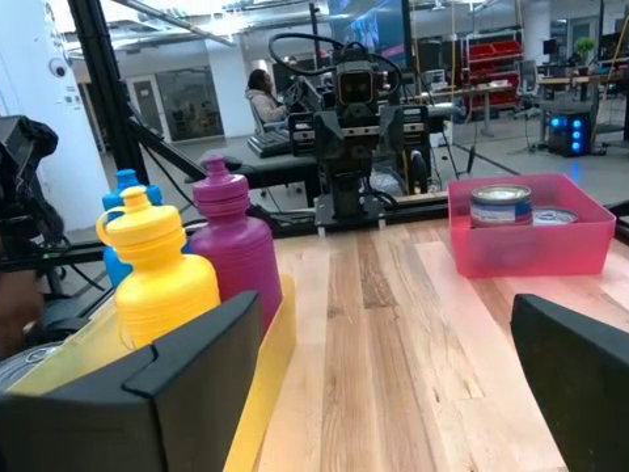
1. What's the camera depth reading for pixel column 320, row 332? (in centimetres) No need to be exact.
The image puts pixel column 320, row 332 at a depth of 46cm.
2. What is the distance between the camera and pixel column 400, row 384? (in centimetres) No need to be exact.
The depth of pixel column 400, row 384 is 36cm.
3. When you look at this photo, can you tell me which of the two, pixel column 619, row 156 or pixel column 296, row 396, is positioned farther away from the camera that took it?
Of pixel column 619, row 156 and pixel column 296, row 396, the more remote from the camera is pixel column 619, row 156.
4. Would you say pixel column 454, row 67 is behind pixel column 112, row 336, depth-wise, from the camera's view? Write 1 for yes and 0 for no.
1
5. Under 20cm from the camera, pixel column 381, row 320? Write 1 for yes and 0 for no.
0
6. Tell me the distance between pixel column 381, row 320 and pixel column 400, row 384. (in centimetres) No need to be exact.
Measured in 3D, the distance from pixel column 381, row 320 to pixel column 400, row 384 is 11cm.
